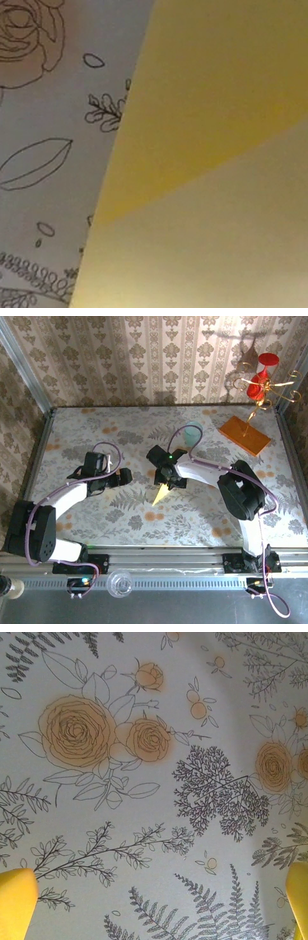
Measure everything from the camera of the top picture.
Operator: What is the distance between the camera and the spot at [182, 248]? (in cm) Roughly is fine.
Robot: 11
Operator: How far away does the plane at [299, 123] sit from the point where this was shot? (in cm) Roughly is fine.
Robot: 10
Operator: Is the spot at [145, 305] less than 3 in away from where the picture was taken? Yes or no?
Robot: no
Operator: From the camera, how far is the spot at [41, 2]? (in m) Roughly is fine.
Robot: 0.11
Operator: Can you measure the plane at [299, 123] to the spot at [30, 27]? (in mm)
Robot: 61
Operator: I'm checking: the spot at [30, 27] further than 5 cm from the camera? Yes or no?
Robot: yes
